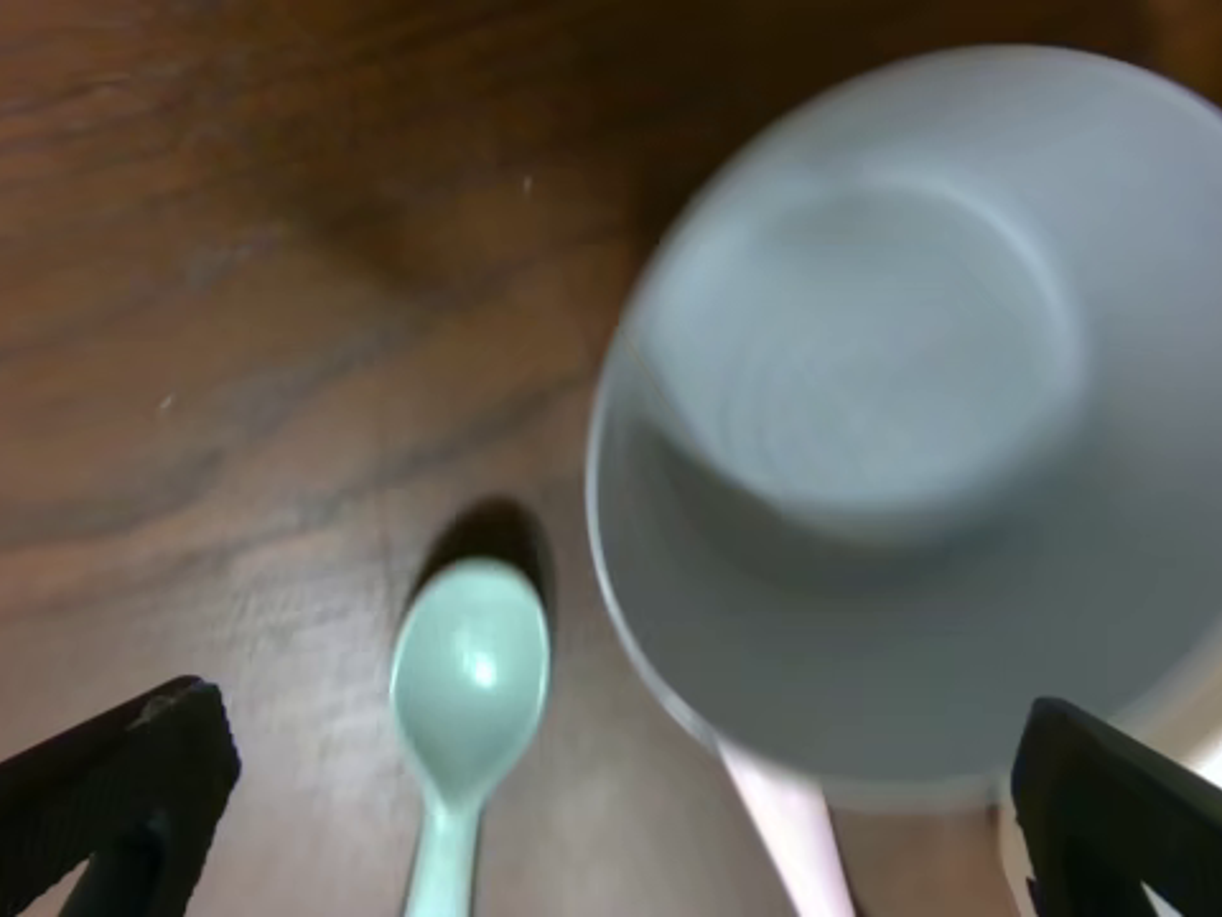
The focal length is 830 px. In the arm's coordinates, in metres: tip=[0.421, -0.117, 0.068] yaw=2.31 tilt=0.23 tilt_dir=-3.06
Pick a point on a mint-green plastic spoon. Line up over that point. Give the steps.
Mint-green plastic spoon: pixel (474, 640)
Spot straight below the gripper: (557, 535)
Offset right in the image ≈ -0.018 m
Offset up in the image ≈ -0.019 m
Image right, in the arm's axes = (cos(yaw), sin(yaw)) = (cos(2.31), sin(2.31)) = (-0.674, 0.739)
Image up, in the arm's axes = (-sin(yaw), cos(yaw)) = (-0.739, -0.674)
Move = offset right × image right + offset up × image up = -0.018 × (-0.674, 0.739) + (-0.019) × (-0.739, -0.674) = (0.026, 0.000) m
Target = tip + move = (0.421, -0.117) + (0.026, 0.000) = (0.447, -0.117) m
Length of the move = √(0.026² + 0.000²) = 0.026 m
Already lined up (within 0.02 m)? 0.026 ≥ 0.02, so no
